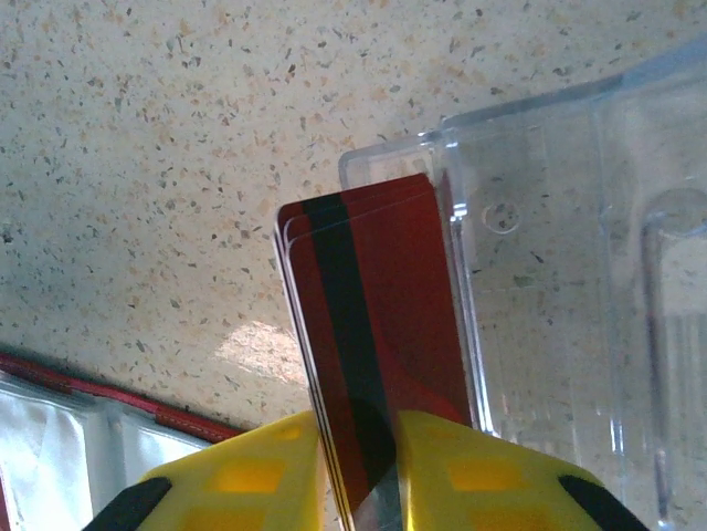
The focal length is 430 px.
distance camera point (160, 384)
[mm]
Depth: 165 mm.

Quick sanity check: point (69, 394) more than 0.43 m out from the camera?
No.

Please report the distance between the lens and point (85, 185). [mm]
Its depth is about 152 mm.

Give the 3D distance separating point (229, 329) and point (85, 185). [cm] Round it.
The distance is about 7 cm.

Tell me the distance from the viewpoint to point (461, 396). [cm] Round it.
Approximately 11 cm.

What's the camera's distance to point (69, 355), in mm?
Roughly 178 mm.

